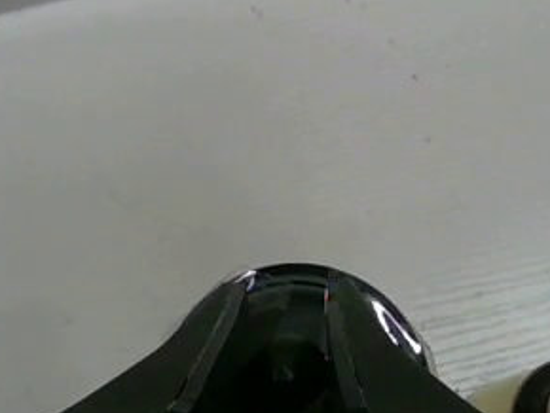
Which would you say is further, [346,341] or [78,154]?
[78,154]

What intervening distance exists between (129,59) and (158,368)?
0.928ft

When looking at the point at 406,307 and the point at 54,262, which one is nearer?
the point at 406,307

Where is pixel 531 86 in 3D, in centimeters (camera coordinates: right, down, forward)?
(11.8, -5.5, 33.6)

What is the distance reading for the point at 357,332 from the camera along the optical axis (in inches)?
4.37

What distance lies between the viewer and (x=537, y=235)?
0.312 metres

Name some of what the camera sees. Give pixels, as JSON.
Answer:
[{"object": "round black cap", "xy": [306, 294]}]

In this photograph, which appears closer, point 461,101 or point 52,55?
point 461,101

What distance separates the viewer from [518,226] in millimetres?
314

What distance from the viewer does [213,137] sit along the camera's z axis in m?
0.343

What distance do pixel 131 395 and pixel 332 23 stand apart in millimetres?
292

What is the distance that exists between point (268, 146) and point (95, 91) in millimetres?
88

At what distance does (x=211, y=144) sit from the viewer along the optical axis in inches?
13.46

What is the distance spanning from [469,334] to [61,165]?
19.5cm

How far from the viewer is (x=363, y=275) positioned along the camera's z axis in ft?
1.031

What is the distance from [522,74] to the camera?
338mm

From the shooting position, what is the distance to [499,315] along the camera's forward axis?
0.303m

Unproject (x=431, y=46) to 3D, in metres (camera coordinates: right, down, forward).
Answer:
(0.074, -0.076, 0.348)
